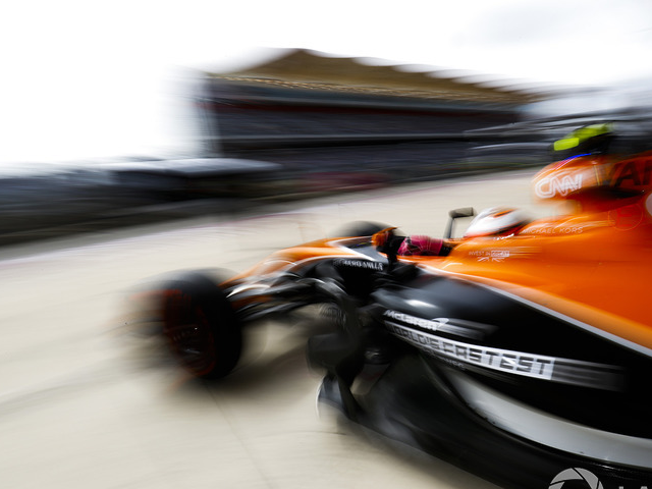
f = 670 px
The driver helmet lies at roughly 9.8 feet from the camera.
